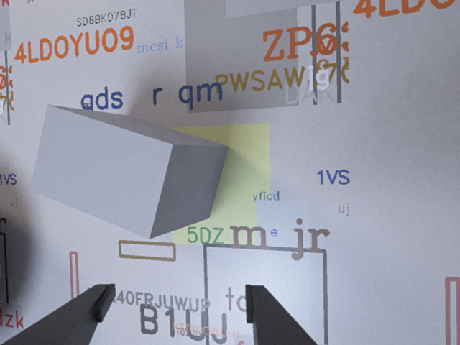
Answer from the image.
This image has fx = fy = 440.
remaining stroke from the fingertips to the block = 5 centimeters
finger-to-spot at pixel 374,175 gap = 11 centimeters
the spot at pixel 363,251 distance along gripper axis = 7 centimeters
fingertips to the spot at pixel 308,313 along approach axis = 7 centimeters
